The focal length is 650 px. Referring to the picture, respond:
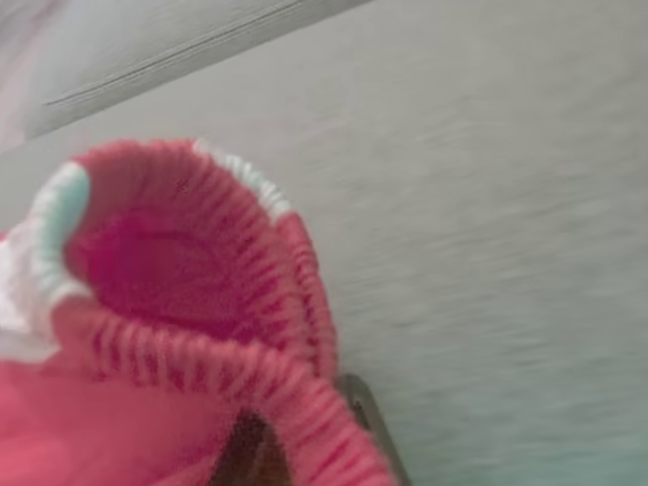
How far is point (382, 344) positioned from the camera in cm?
13.2

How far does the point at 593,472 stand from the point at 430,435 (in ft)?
0.09

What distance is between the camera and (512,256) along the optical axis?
140mm

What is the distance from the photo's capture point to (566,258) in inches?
5.29

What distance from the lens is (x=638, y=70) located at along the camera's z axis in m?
0.18

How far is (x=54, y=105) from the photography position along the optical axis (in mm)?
502

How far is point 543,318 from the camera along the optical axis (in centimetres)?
12.5

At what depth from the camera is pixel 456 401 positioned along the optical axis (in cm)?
11.6

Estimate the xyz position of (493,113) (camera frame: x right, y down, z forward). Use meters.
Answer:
(0.045, -0.034, 0.183)

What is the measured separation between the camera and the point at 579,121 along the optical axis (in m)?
0.17

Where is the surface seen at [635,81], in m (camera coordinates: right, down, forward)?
(0.078, -0.040, 0.174)

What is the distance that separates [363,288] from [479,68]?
0.10m

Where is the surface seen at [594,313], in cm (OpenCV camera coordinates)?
(5.0, 1.3, 12.2)

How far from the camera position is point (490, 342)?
0.12 metres
